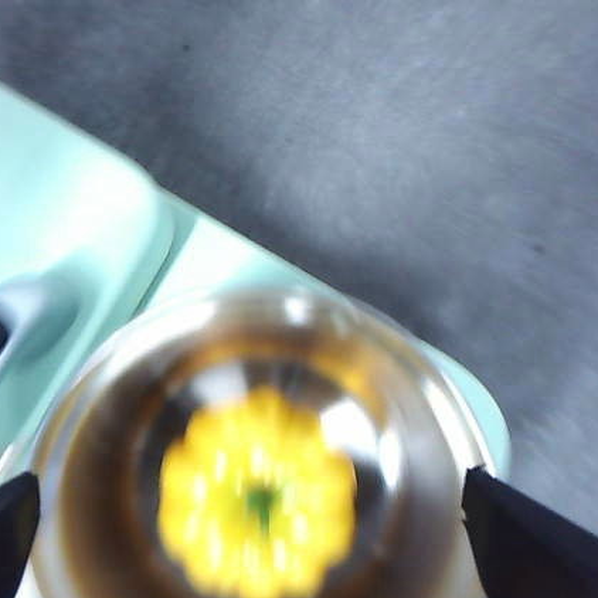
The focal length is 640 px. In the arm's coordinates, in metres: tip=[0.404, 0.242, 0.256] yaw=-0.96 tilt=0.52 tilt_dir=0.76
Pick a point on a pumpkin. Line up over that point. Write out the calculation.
Pumpkin: pixel (257, 499)
Spot straight below the gripper: (276, 462)
Error right in the picture ≈ -0.007 m
Error up in the picture ≈ -0.013 m
Picture right, in the arm's axes = (cos(yaw), sin(yaw)) = (cos(-0.96), sin(-0.96)) = (0.574, -0.819)
Picture up, in the arm's axes = (-sin(yaw), cos(yaw)) = (0.819, 0.574)
Move = error right × picture right + error up × picture up = -0.007 × (0.574, -0.819) + (-0.013) × (0.819, 0.574) = (-0.015, -0.002) m
New position = tip + move = (0.404, 0.242) + (-0.015, -0.002) = (0.389, 0.240) m
Length of the move = √((-0.015)² + (-0.002)²) = 0.015 m
Already lined up (within 0.02 m)? 0.015 < 0.02, so yes
